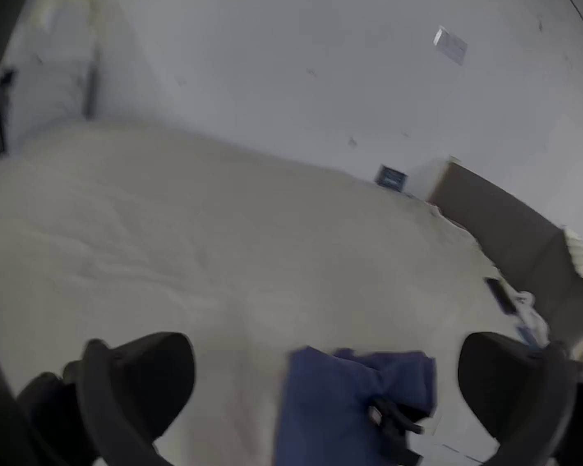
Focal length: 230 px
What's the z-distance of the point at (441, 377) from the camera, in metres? About 0.303 metres
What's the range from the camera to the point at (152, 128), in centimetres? About 90.8 centimetres
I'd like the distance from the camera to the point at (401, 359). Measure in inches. About 11.6 inches
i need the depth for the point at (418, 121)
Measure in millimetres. About 1057 millimetres
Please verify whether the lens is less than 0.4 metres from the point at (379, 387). Yes
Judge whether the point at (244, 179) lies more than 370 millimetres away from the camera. Yes
